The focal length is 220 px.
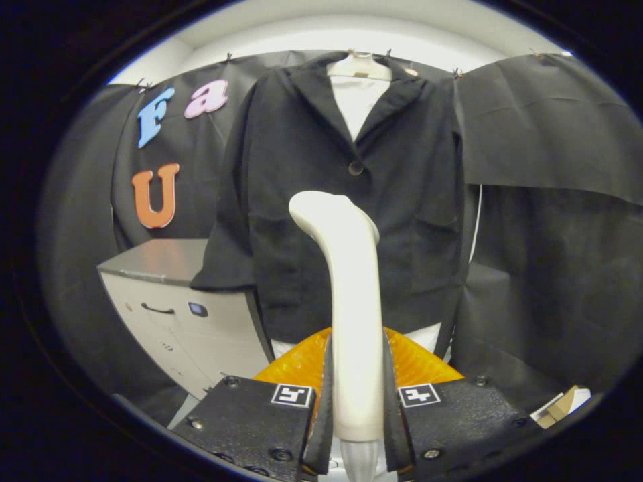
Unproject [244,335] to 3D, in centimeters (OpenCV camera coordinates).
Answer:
(-16.0, 20.7, 38.0)

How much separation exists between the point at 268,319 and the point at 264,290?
0.207 feet

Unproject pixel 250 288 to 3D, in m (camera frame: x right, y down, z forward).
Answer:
(-0.118, 0.086, 0.341)

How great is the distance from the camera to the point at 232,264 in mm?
336

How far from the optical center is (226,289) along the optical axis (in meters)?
0.332

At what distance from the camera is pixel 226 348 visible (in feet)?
1.288

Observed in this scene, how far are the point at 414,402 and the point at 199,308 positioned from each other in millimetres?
425

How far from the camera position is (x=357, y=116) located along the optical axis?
26.1 cm

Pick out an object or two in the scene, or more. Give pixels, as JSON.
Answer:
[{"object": "white steamer", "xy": [349, 280]}]

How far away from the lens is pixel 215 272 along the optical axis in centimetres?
32.8

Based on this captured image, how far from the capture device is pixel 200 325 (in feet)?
1.228

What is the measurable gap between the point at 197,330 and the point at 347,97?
0.557 metres

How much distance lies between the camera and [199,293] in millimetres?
352

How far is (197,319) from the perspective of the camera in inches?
14.57

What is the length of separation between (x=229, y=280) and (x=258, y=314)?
0.092m
